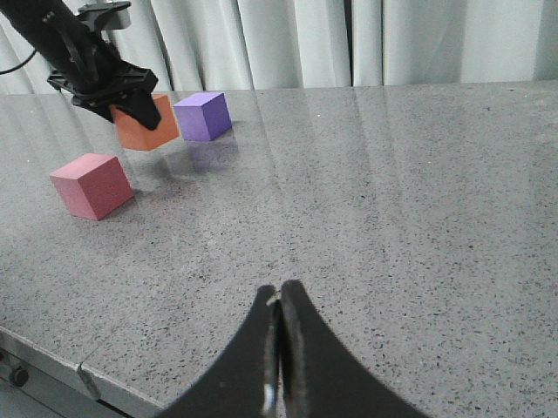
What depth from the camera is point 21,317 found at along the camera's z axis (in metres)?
0.378

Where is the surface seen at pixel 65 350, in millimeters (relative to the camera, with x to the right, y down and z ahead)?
(-167, 116, 331)

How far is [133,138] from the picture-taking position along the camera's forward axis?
22.15 inches

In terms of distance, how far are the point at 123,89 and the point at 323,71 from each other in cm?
37.9

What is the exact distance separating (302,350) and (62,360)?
1.022 ft

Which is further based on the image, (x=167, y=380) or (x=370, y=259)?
(x=370, y=259)

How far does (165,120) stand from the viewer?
568mm

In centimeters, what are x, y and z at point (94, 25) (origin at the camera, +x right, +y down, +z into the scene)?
(-21.1, -19.6, 48.4)

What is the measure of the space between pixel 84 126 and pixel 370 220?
0.707 metres

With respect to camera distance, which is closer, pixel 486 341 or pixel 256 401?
pixel 256 401

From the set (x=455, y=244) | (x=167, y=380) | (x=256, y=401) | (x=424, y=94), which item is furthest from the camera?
(x=424, y=94)

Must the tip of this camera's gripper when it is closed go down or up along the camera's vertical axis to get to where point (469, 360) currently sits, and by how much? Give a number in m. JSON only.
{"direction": "down", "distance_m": 0.063}

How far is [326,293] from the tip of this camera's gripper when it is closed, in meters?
0.214

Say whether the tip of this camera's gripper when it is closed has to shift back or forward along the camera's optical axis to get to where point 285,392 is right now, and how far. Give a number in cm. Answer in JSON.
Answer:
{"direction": "back", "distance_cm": 2.2}

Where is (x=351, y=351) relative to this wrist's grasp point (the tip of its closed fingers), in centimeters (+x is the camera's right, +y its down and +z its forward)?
(4.4, 6.6, 15.9)

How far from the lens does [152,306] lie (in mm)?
355

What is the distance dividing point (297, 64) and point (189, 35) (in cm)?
24.8

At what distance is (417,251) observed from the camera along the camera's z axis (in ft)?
1.135

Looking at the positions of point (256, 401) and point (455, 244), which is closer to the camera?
point (256, 401)

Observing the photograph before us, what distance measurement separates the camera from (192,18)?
86.7 centimetres

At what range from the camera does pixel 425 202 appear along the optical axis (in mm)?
402

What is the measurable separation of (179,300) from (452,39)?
53.8 cm

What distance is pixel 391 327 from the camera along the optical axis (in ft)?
0.938

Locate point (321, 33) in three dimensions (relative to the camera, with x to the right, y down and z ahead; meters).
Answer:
(0.065, -0.280, 0.722)

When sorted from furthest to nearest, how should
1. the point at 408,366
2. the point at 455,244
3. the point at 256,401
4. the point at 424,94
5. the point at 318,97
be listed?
1. the point at 318,97
2. the point at 424,94
3. the point at 455,244
4. the point at 408,366
5. the point at 256,401

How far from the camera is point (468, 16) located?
60.3cm

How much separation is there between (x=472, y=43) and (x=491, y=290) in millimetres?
451
